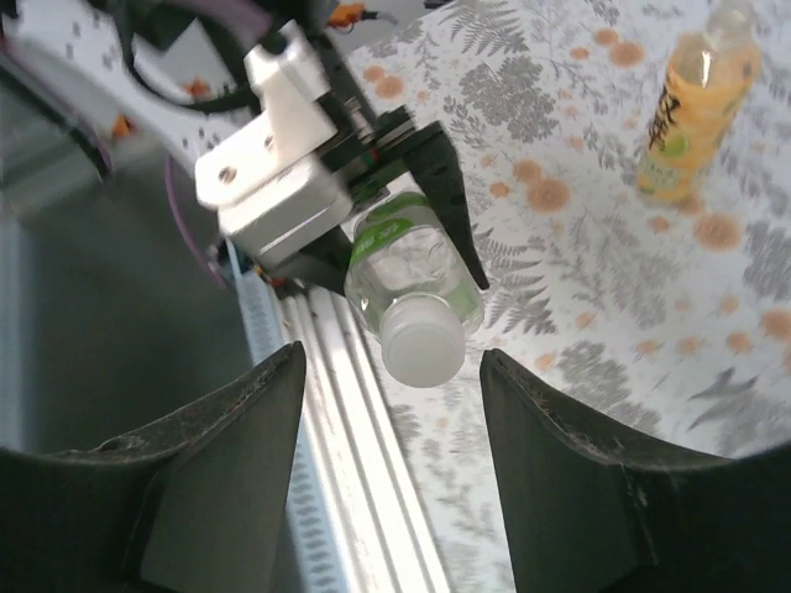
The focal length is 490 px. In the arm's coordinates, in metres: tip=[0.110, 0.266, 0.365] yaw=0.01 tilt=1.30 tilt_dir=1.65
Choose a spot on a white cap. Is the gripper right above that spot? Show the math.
White cap: pixel (422, 334)
Where the gripper would land: (420, 390)
Error right in the image ≈ 0.003 m
Error up in the image ≈ 0.017 m
Image right, in the arm's axes = (cos(yaw), sin(yaw)) = (cos(0.01), sin(0.01)) = (1.000, 0.010)
Image up, in the arm's axes = (-sin(yaw), cos(yaw)) = (-0.010, 1.000)
Move = error right × image right + error up × image up = 0.003 × (1.000, 0.010) + 0.017 × (-0.010, 1.000) = (0.003, 0.017) m
Goal = tip + move = (0.110, 0.266) + (0.003, 0.017) = (0.113, 0.283) m
Distance to move = √(0.003² + 0.017²) = 0.017 m
Lined up (within 0.02 m)? 0.017 < 0.02, so yes
